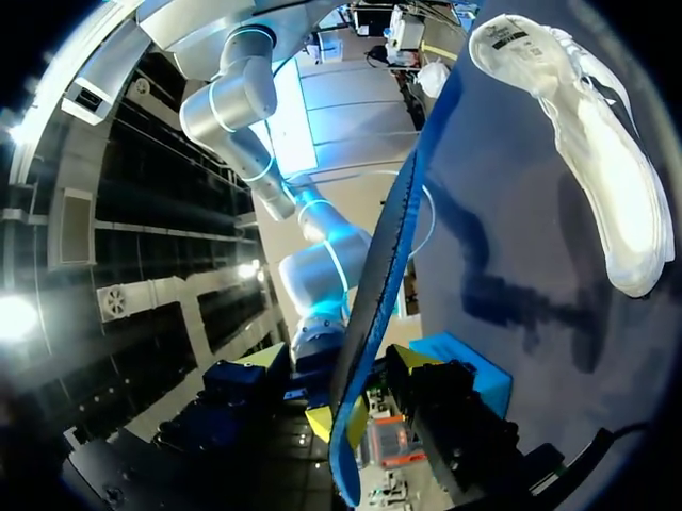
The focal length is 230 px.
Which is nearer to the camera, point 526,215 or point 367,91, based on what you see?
point 526,215

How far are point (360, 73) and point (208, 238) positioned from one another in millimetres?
4900

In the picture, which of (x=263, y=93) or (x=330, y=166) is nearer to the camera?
(x=263, y=93)

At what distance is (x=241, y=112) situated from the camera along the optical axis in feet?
0.97

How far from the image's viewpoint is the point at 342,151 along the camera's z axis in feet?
6.67

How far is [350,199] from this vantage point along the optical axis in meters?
2.09

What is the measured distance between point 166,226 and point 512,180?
17.118 feet

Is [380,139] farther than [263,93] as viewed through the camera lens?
Yes

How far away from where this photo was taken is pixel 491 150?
0.30m

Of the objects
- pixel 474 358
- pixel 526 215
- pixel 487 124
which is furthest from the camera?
pixel 474 358

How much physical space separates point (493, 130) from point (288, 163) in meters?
1.78

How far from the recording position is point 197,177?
15.188 ft

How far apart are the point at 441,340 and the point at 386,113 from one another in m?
2.34

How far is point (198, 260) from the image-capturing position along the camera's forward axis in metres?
4.59

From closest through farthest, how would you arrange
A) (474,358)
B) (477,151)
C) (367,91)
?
(477,151) → (474,358) → (367,91)

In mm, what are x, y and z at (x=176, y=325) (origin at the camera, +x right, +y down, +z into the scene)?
(-3424, 1359, 3696)

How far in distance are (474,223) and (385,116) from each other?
2194 millimetres

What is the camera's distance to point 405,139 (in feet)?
6.62

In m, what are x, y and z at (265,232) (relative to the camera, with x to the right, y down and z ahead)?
(-0.738, -0.283, 2.177)

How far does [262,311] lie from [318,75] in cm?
637.0

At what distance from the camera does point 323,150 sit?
2.02m

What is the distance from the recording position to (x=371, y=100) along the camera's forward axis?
6.594ft

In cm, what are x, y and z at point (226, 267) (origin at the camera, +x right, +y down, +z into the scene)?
(-299.2, 18.7, 546.1)
